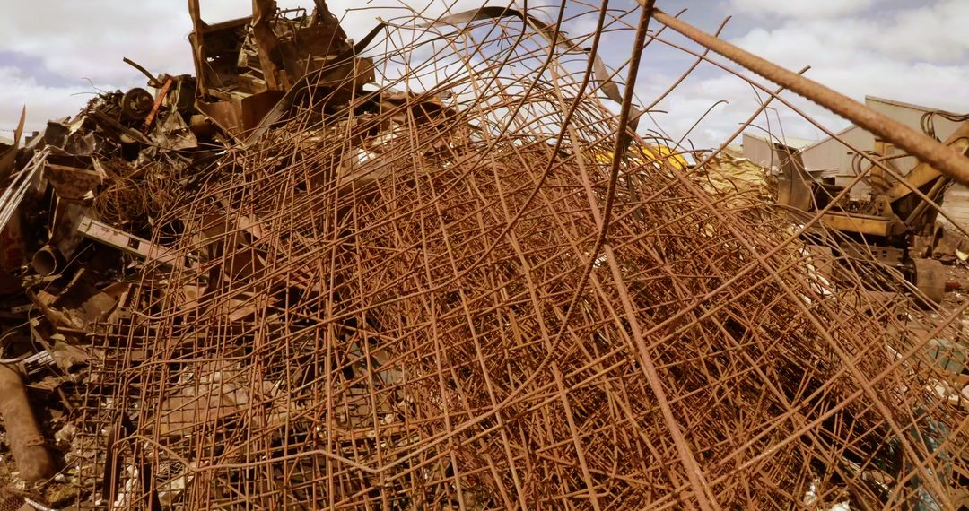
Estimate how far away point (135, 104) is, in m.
4.281
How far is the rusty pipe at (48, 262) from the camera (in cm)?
346.1
